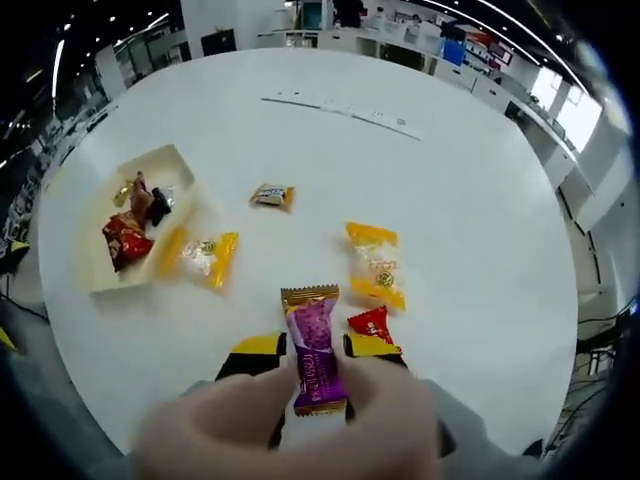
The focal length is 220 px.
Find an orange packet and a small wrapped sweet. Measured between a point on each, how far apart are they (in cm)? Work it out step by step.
Orange packet: pixel (374, 261), depth ≈ 16.3 cm
Small wrapped sweet: pixel (270, 195), depth ≈ 19.5 cm
Gap across the image ≈ 10.7 cm
Depth gap = 19.5 - 16.3 = 3.2 cm
Straight-line distance = √(gap across the image² + depth gap²) = √(10.7² + 3.2²) = 11.2 cm
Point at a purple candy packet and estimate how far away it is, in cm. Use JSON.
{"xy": [312, 335], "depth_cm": 11.0}
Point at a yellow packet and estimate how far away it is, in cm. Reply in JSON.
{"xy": [204, 256], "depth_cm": 15.3}
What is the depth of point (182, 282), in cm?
15.7
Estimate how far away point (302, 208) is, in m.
0.202
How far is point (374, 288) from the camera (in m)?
0.152
